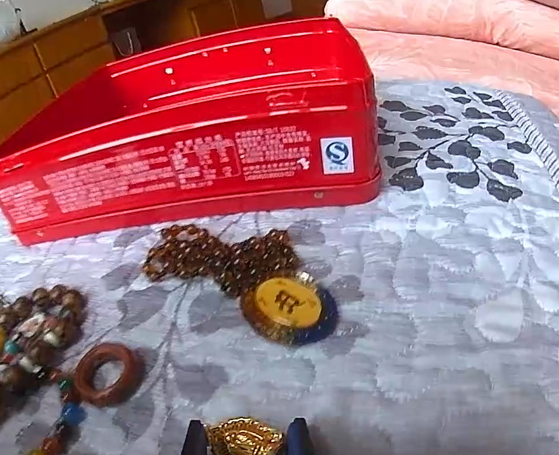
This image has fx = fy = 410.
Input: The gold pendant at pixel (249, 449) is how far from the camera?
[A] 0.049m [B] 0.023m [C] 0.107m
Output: [C]
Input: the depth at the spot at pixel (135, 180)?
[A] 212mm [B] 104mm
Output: [A]
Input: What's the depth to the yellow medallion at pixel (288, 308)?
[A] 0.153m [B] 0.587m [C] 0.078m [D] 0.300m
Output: [A]
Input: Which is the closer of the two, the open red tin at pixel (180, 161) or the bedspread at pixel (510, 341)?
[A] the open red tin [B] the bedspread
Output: [B]
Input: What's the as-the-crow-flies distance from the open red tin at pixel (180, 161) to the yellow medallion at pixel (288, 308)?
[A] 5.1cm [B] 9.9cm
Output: [B]
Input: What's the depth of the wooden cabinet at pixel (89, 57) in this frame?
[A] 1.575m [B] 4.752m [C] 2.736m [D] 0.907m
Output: [A]
